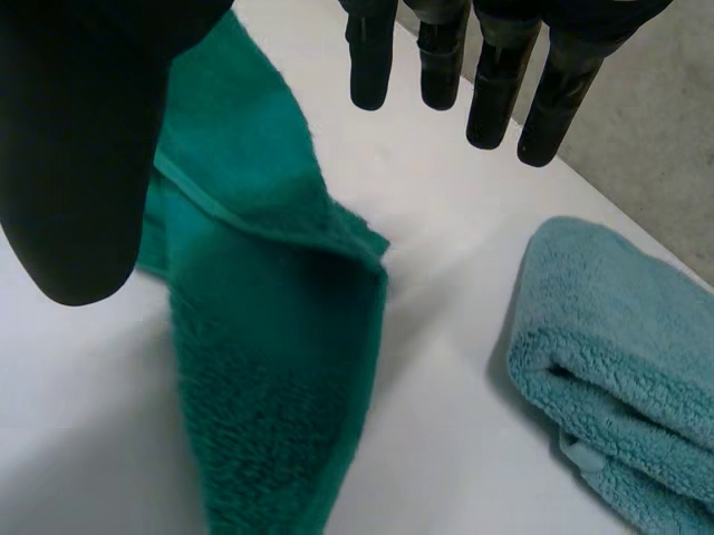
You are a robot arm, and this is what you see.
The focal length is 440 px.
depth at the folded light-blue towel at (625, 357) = 19.1 centimeters.
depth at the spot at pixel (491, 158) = 45.5 centimeters.
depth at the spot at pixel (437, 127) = 44.0 centimeters.
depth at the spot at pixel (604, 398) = 19.7 centimeters.
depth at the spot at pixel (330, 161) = 30.3 centimeters.
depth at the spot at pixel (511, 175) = 45.1 centimeters.
